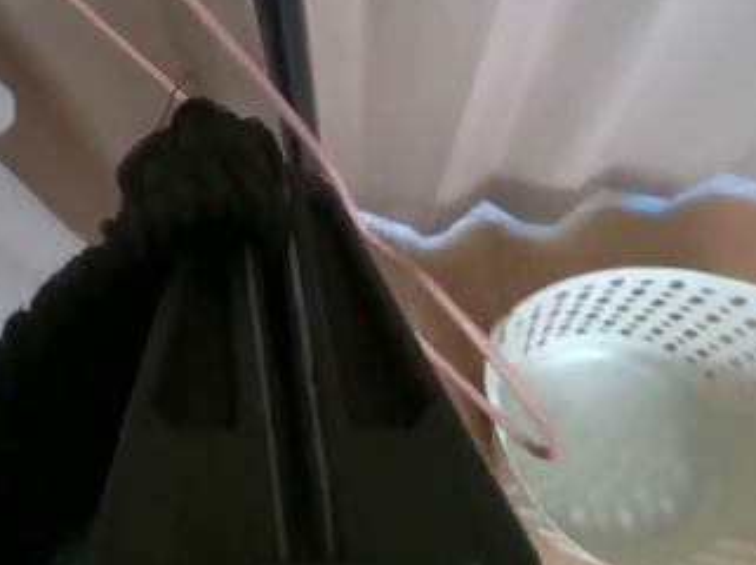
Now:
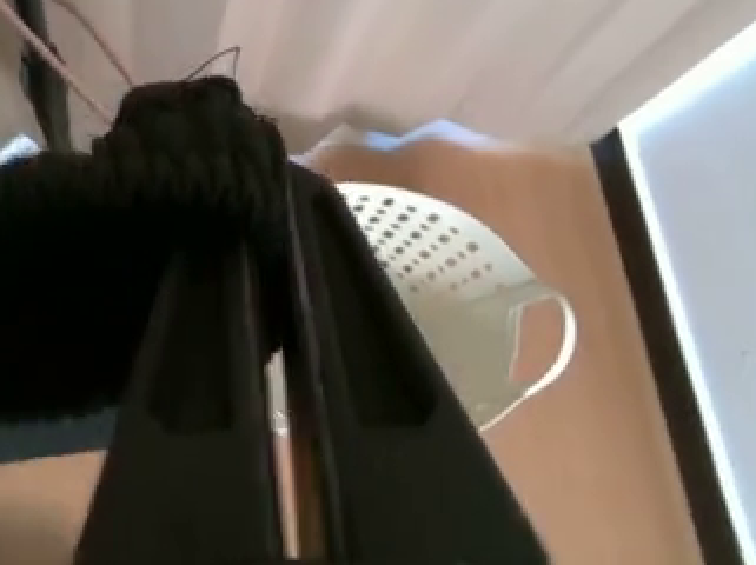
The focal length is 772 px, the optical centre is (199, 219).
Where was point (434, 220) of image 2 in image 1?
[739, 303]
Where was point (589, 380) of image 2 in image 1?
out of view
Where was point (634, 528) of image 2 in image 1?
out of view
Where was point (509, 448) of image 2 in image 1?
out of view
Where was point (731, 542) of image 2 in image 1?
out of view
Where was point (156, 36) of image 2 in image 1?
[389, 122]
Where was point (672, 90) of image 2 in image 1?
out of view
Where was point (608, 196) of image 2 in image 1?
out of view
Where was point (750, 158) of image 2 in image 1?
out of view
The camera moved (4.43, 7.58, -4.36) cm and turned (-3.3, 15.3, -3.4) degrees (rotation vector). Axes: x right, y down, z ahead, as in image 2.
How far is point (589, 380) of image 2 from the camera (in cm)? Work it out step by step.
Same point in image 1: out of view, so can't triangulate
Estimated depth: about 136.7 cm
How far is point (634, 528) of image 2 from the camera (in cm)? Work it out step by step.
Same point in image 1: out of view, so can't triangulate
Estimated depth: about 127.8 cm
